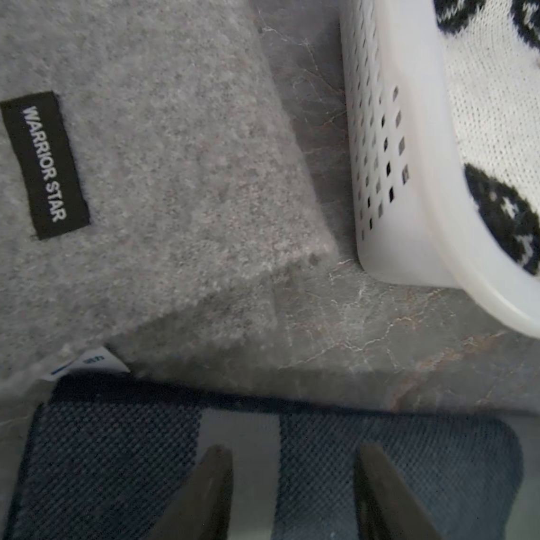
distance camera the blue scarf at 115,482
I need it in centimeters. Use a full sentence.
Along the camera's viewing axis, the blue scarf at 115,482 is 11.2 cm out.
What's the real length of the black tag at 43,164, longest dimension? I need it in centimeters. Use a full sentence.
The physical length of the black tag at 43,164 comes to roughly 4.9 cm.
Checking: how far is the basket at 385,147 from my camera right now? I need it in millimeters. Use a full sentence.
The basket at 385,147 appears at a camera distance of 134 mm.
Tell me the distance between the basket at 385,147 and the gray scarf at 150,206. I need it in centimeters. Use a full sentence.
The actual distance between the basket at 385,147 and the gray scarf at 150,206 is close to 9.7 cm.
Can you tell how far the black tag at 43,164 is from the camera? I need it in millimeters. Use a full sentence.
The black tag at 43,164 appears at a camera distance of 108 mm.
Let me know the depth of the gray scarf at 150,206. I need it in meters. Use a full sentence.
In this image, the depth of the gray scarf at 150,206 is roughly 0.112 m.
